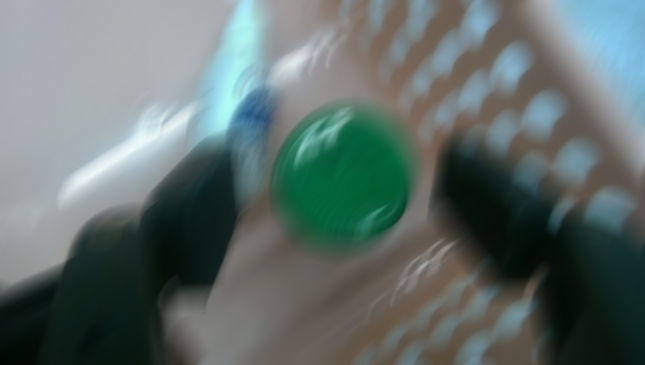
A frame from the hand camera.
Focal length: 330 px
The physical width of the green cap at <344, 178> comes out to 3.9 cm.
